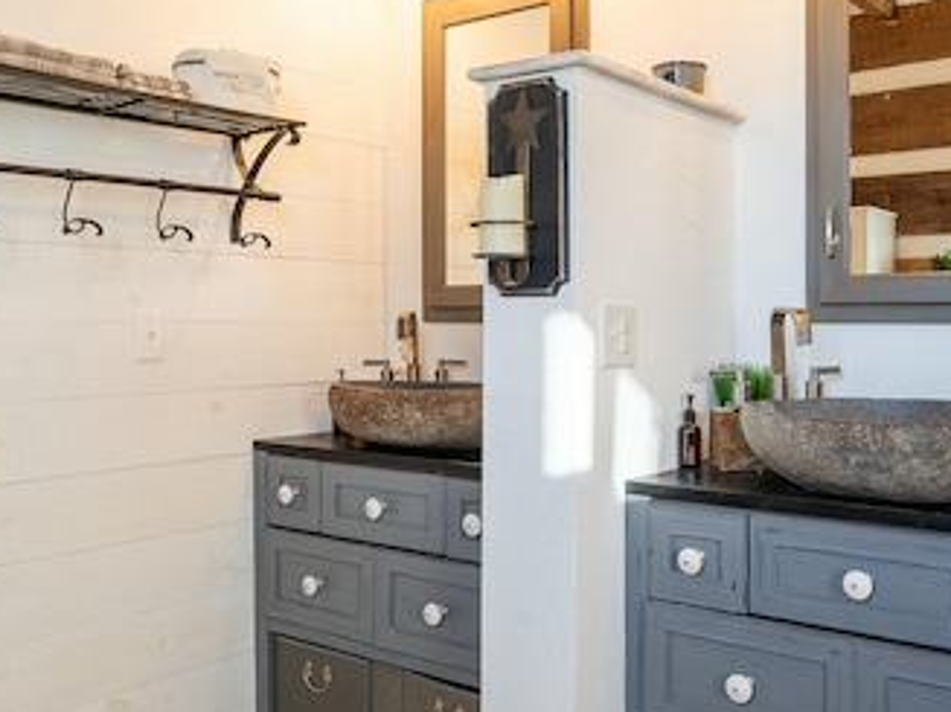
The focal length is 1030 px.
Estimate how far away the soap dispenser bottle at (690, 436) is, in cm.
214.6
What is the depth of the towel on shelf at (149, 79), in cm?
228.1
